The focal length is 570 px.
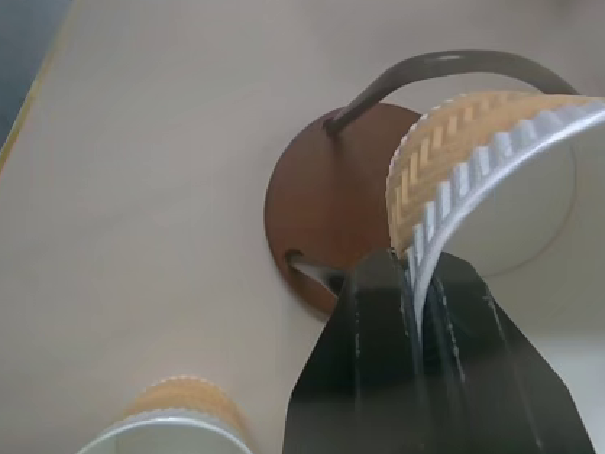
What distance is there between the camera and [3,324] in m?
0.261

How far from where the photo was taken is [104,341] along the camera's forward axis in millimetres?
265

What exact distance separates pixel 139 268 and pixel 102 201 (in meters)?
0.034

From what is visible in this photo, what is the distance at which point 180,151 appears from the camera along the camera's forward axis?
0.268 meters

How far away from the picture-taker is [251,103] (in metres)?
0.271

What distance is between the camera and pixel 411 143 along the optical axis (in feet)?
0.408

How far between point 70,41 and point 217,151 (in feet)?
0.265

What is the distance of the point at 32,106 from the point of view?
10.25 inches

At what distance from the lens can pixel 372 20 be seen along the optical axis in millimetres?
276

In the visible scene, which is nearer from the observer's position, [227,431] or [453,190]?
[453,190]

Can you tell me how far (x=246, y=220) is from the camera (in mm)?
270

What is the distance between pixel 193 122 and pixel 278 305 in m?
0.094

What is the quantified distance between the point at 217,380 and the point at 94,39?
0.165 meters

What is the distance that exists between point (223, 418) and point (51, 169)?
0.439ft

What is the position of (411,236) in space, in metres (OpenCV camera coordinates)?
(0.016, 0.001, 0.082)

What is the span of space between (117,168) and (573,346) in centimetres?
21.2

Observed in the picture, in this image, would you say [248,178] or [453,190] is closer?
[453,190]

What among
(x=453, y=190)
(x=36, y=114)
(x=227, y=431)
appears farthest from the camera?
(x=36, y=114)

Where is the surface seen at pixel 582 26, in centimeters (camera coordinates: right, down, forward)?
(14.9, -10.7, 29.1)

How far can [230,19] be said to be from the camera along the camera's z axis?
27.1cm

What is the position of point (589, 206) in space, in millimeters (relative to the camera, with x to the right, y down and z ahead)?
(62, -4, 120)

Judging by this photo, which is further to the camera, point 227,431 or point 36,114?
point 36,114

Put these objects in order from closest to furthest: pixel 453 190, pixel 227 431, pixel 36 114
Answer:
1. pixel 453 190
2. pixel 227 431
3. pixel 36 114
